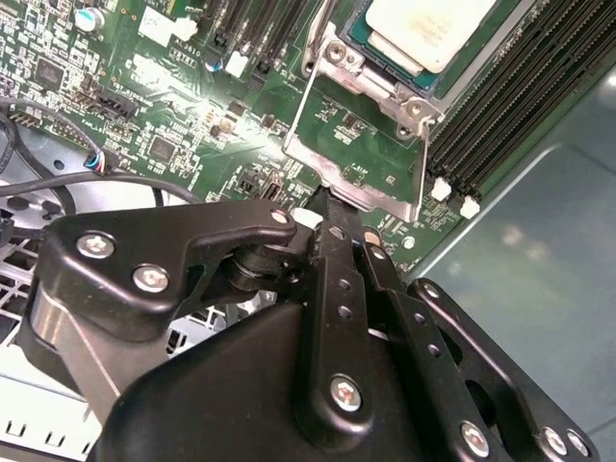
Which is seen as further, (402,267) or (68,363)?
(402,267)

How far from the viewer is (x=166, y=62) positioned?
17.3cm

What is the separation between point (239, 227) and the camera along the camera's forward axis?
0.100m

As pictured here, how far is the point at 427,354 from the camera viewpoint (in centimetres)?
8.2

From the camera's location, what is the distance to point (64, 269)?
6.4 centimetres

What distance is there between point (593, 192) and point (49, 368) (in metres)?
0.197

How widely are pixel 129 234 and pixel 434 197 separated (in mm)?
154

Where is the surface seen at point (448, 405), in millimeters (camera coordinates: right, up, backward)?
(26, -32, -70)

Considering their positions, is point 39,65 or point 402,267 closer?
point 39,65

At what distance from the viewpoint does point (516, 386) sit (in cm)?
9.1

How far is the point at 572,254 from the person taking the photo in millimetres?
182

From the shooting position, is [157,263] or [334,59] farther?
[334,59]

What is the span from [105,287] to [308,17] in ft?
0.479

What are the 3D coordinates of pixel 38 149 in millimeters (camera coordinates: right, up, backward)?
(-147, 44, -209)

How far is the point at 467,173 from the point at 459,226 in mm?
35

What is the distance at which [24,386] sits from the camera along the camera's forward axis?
0.173 m

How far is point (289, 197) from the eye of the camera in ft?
0.698
